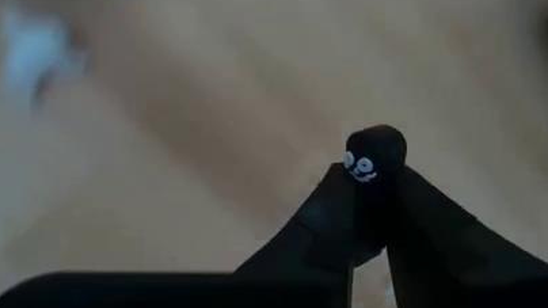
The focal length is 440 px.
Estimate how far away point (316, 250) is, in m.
0.06
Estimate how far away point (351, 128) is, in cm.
16.5
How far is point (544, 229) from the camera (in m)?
0.18
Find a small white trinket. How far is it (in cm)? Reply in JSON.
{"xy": [41, 56], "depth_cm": 15.0}
